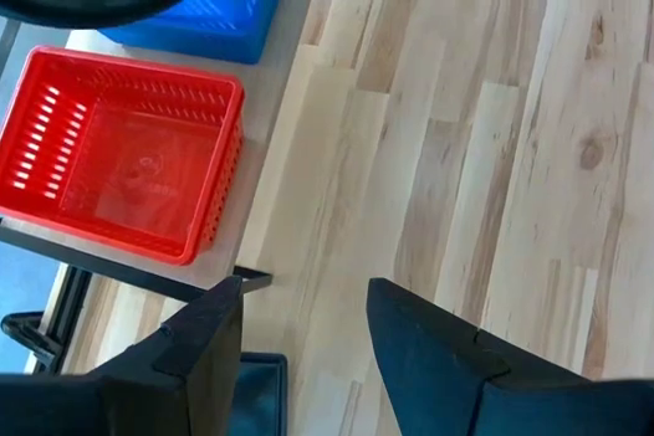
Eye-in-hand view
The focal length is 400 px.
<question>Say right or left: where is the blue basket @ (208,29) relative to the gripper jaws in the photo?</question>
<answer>left</answer>
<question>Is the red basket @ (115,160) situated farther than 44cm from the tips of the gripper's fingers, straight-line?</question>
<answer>No</answer>
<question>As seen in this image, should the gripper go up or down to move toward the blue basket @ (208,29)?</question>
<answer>up</answer>
